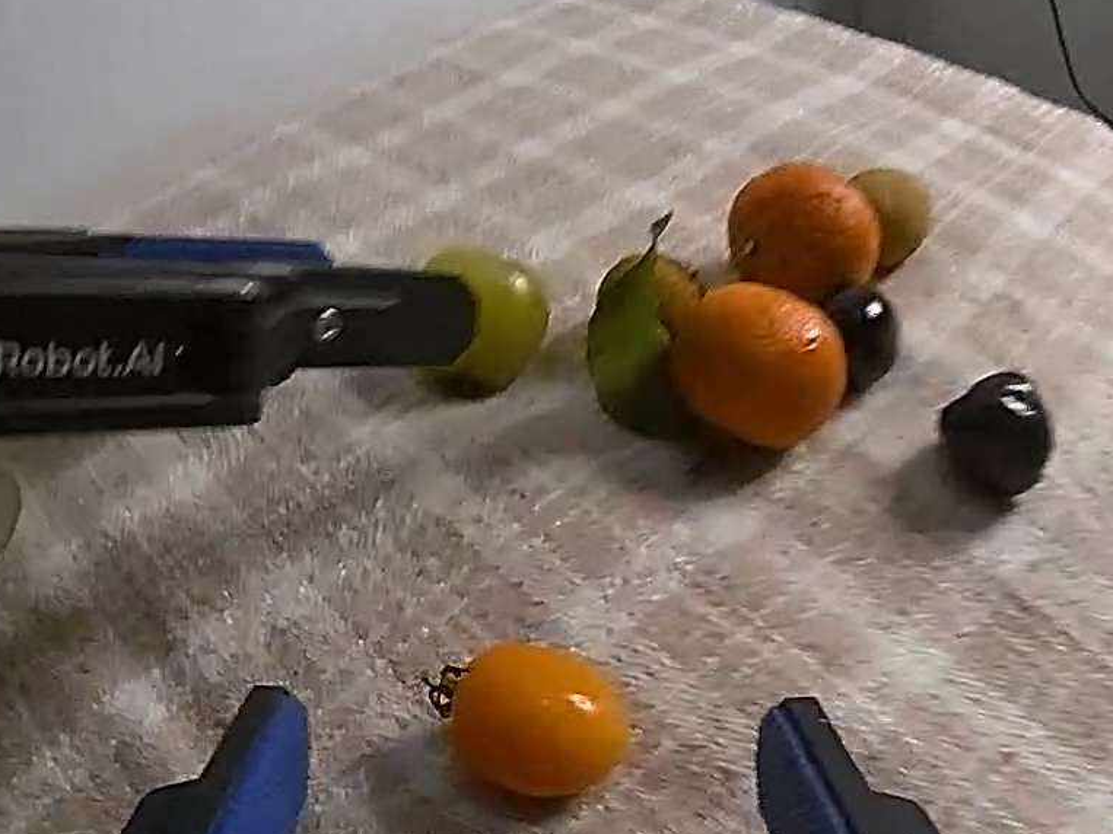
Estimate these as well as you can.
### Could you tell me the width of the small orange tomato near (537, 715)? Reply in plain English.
Close to 2.9 cm.

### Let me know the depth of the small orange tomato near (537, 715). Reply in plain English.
Roughly 13.6 cm.

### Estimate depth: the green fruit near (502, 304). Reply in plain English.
It's about 20.5 cm away.

